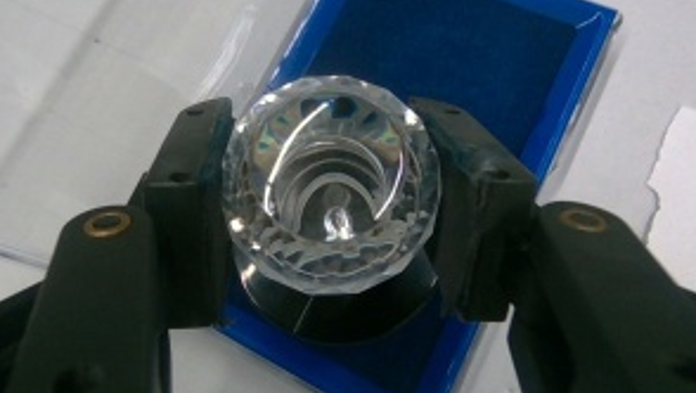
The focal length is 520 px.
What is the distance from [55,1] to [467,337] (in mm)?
181

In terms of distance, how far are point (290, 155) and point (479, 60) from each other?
8.2 centimetres

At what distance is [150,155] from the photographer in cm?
16.5

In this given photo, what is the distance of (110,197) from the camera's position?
0.16 meters

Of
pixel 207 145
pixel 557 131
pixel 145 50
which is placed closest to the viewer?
pixel 207 145

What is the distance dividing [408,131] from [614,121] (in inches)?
3.89

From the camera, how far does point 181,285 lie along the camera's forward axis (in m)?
0.08

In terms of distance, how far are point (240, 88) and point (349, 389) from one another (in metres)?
0.10

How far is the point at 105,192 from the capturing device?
6.40 inches

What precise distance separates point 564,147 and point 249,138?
0.353 feet

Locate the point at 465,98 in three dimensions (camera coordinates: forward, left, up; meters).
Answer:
(0.151, -0.033, 0.028)

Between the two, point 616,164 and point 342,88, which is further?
point 616,164

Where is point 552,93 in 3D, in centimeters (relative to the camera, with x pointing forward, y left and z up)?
(15.1, -5.7, 2.9)

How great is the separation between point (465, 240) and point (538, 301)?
14 millimetres

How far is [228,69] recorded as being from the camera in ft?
0.56

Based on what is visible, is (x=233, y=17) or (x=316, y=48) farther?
(x=233, y=17)

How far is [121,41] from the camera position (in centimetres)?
17.3

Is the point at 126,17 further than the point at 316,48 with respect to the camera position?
Yes

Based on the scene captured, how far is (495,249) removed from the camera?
86 mm

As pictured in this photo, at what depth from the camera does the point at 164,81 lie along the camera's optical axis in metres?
0.17

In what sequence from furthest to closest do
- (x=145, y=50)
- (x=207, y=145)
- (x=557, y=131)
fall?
(x=145, y=50), (x=557, y=131), (x=207, y=145)

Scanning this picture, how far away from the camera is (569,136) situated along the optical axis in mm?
160

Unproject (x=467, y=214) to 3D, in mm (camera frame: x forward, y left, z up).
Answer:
(85, -19, -3)
